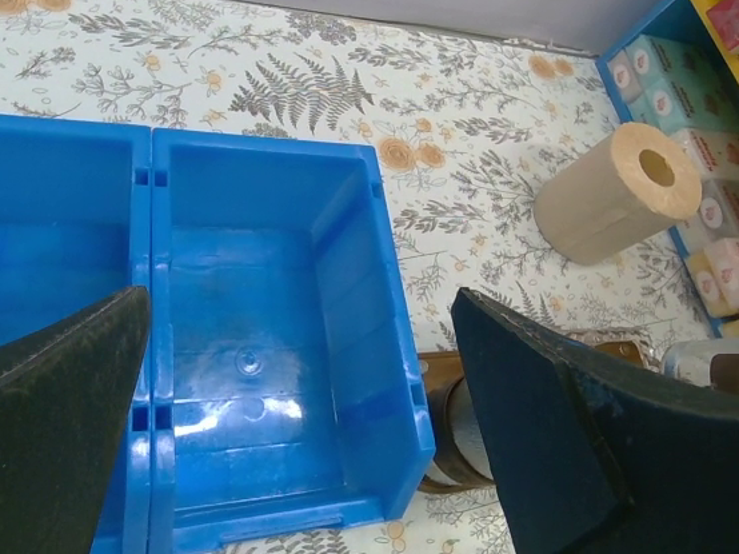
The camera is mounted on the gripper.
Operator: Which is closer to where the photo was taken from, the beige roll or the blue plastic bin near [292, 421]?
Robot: blue plastic bin
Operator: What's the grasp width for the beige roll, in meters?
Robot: 0.094
